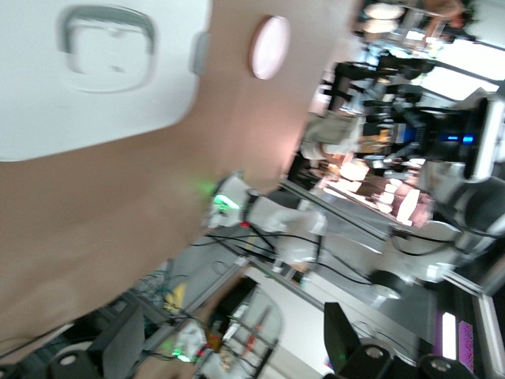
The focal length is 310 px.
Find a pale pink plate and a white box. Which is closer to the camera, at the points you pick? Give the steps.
Pale pink plate: at (269, 47), depth ≈ 93.9 cm
White box: at (87, 79), depth ≈ 35.3 cm
Depths: 35.3 < 93.9
Closer: white box
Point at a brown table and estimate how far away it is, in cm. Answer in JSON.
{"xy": [119, 221], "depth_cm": 75.6}
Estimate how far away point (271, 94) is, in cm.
115.3
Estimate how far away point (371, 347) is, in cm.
10.6
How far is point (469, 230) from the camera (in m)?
0.557
